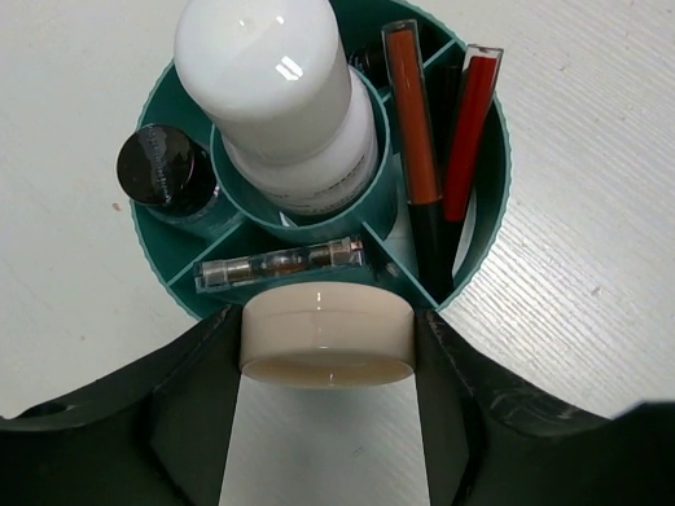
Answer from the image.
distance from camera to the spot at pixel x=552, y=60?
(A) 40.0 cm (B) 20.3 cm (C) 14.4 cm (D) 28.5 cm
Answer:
D
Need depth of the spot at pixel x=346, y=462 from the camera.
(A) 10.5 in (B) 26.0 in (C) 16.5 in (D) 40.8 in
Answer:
A
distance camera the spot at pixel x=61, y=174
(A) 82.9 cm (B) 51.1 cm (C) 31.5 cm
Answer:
C
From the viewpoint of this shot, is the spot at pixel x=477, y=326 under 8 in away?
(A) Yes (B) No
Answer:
B
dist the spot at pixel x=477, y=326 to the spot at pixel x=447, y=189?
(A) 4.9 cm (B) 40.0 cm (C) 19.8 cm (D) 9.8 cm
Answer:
D
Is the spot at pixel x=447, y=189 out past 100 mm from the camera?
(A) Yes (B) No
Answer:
A
